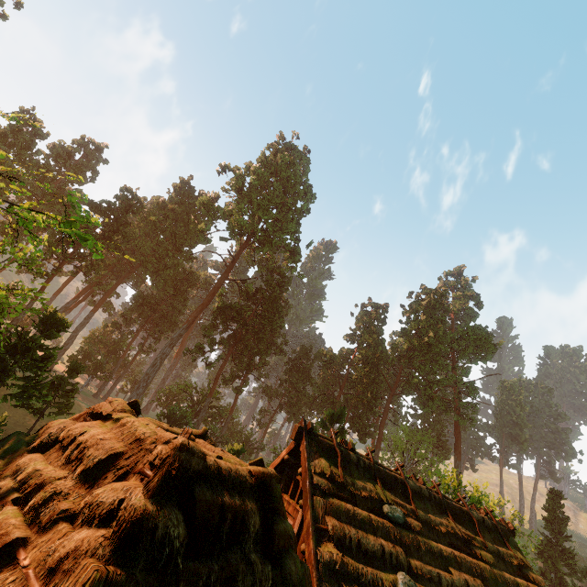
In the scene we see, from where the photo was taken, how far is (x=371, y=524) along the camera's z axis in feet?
31.8

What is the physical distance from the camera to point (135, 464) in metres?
4.87

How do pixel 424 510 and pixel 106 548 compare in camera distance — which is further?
pixel 424 510

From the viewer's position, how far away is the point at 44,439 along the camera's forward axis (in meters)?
5.62

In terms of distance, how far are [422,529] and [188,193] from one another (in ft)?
180

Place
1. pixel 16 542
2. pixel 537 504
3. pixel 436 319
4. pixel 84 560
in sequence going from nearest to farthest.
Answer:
pixel 84 560 → pixel 16 542 → pixel 436 319 → pixel 537 504

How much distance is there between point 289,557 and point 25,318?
197 ft

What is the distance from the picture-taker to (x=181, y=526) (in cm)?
412

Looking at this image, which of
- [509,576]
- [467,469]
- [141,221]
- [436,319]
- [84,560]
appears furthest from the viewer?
[467,469]

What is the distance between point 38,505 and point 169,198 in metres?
53.8

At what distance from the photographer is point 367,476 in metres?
11.6

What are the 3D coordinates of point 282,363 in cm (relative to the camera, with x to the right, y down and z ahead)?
(-284, 1741, 7281)

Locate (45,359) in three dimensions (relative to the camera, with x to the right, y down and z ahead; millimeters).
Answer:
(-16655, 4464, 19703)

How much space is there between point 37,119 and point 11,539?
166ft

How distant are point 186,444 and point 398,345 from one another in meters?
61.1

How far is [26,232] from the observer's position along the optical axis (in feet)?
33.0

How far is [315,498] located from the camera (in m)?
9.31

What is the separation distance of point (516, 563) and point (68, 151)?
62.4 meters

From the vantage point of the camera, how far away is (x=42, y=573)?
3332 millimetres

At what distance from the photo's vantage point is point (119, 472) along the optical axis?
466 centimetres

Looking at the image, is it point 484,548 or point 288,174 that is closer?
point 484,548

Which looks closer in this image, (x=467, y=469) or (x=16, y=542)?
(x=16, y=542)

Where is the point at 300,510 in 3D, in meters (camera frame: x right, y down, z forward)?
(0.23, 7.33, 9.92)
